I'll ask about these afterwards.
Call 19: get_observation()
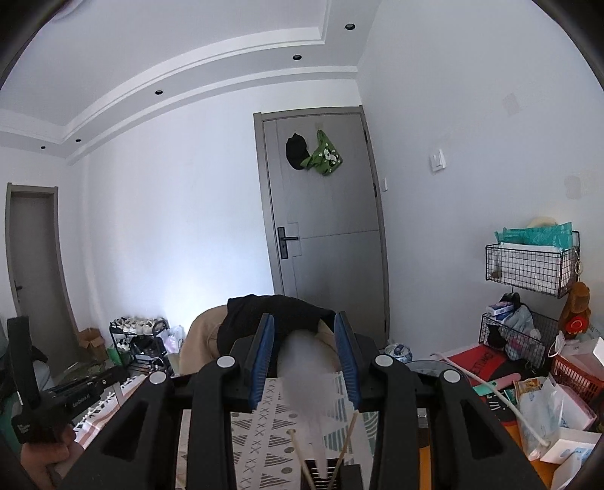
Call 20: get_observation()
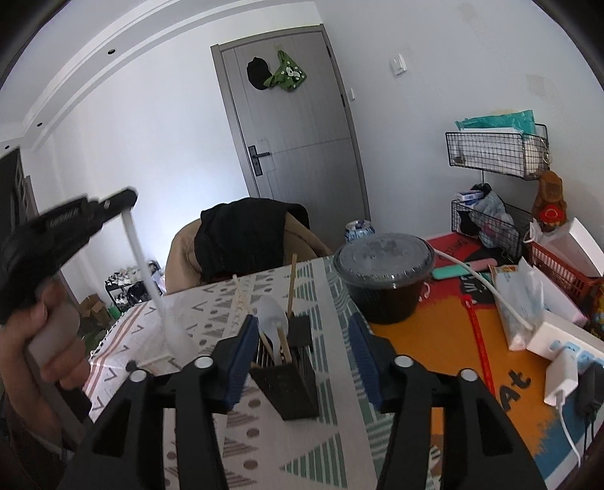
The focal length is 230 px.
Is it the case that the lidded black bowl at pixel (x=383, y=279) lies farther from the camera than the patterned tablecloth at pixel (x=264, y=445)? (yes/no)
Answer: yes
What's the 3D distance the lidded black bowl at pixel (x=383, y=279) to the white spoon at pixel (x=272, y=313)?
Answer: about 0.16 m
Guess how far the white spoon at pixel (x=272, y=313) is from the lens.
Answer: about 0.22 m
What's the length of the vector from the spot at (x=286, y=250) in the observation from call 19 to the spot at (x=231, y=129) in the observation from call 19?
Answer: about 1.07 m
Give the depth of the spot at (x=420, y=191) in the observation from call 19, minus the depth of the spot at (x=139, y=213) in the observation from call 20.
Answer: -0.57 m
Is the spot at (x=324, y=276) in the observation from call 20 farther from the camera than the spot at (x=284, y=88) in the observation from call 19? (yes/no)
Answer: no
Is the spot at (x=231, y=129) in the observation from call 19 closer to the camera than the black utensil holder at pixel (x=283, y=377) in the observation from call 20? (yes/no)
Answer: no
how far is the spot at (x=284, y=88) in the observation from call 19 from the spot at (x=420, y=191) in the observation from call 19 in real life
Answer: about 1.39 m
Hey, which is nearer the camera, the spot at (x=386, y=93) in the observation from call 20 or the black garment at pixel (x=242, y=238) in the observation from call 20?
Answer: the black garment at pixel (x=242, y=238) in the observation from call 20
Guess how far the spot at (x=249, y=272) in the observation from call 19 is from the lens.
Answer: about 1.73 m
